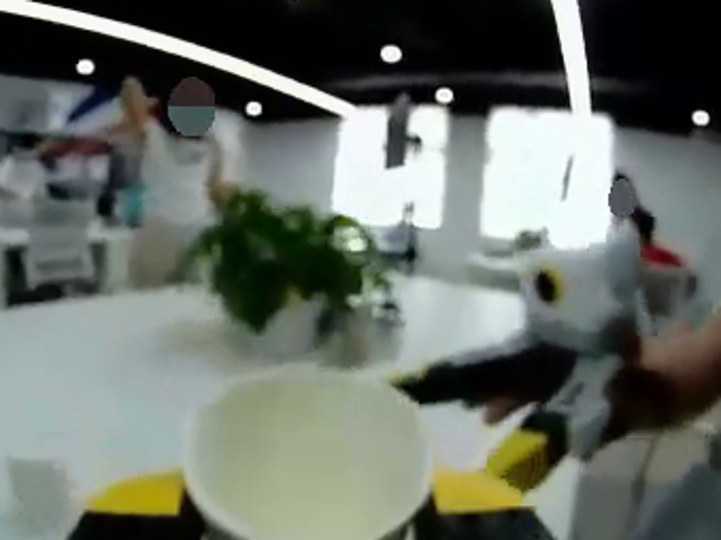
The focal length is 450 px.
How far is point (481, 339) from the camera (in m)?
1.05
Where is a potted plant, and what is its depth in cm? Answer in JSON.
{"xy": [288, 273], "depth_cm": 78.8}
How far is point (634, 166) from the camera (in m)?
4.02
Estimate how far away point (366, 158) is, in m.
6.02
